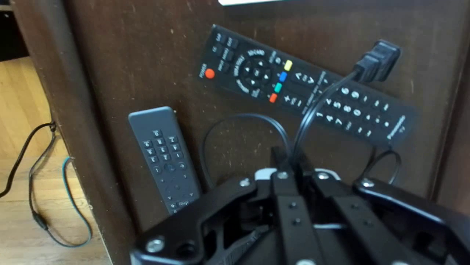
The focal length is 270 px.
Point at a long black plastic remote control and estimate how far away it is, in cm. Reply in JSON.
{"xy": [154, 122], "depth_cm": 26.4}
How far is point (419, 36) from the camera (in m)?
0.25
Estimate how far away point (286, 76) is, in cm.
24.4
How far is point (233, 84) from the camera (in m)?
0.25
